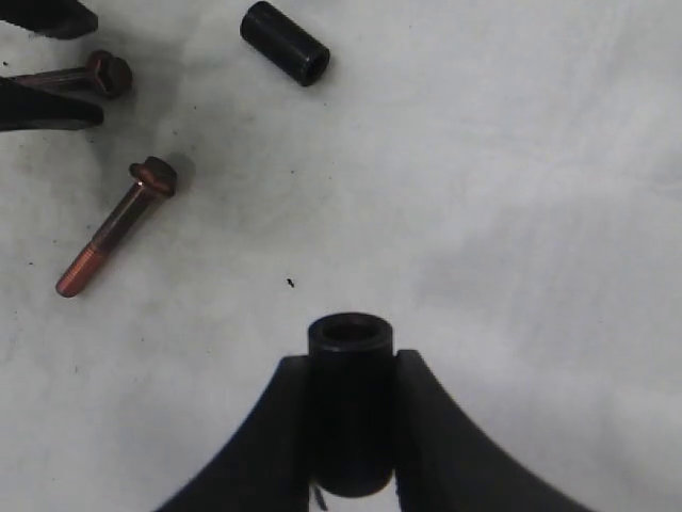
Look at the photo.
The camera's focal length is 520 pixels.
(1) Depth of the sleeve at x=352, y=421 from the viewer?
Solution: 103 millimetres
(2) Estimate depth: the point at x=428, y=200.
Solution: 202 millimetres
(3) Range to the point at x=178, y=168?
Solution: 225 millimetres
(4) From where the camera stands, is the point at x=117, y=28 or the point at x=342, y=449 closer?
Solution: the point at x=342, y=449
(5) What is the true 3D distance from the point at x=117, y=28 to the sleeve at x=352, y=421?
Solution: 207 millimetres
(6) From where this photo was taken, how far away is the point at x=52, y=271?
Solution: 237 millimetres
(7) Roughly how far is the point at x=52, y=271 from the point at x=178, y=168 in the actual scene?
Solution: 76 millimetres
